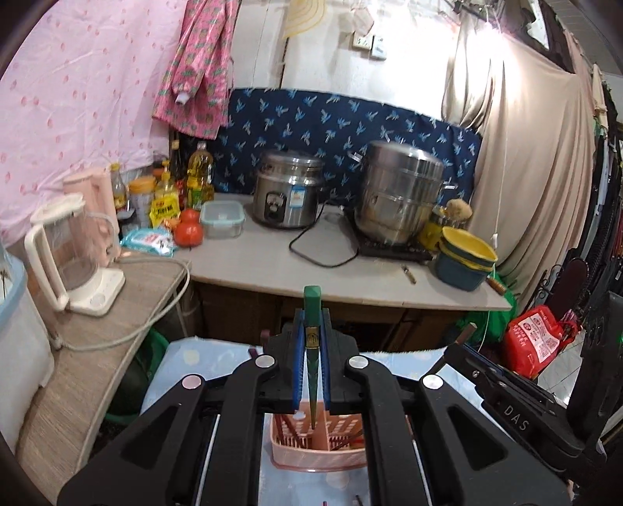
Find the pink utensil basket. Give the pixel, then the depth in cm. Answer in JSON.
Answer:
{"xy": [319, 455], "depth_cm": 18.6}

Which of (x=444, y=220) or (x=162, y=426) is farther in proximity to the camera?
(x=444, y=220)

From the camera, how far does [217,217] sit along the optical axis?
0.707 m

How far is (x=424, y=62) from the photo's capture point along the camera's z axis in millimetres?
811

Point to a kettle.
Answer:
(74, 253)

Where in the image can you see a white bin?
[20, 350]

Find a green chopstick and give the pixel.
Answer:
(312, 311)

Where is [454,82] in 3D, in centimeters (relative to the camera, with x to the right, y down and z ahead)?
(69.2, -82.8, 78.6)

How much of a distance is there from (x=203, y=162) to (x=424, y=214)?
78.9 centimetres

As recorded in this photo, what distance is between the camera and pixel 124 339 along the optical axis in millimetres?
307

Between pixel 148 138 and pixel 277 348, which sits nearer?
pixel 277 348

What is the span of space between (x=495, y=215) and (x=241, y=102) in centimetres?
124.1

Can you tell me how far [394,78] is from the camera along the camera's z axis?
876 mm

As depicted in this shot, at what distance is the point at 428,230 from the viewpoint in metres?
0.896

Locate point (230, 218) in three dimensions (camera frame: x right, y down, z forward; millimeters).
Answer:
(-257, -108, 719)

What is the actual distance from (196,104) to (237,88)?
191 millimetres

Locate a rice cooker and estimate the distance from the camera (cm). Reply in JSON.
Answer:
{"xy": [288, 191], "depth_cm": 76.3}

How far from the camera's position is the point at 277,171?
74.9 cm

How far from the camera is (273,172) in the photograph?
0.752 m

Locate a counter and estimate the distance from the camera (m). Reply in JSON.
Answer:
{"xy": [312, 269], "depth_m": 0.672}

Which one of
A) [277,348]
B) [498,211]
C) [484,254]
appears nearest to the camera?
[277,348]

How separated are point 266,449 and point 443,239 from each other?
75.4 cm

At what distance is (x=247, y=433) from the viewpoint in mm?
48
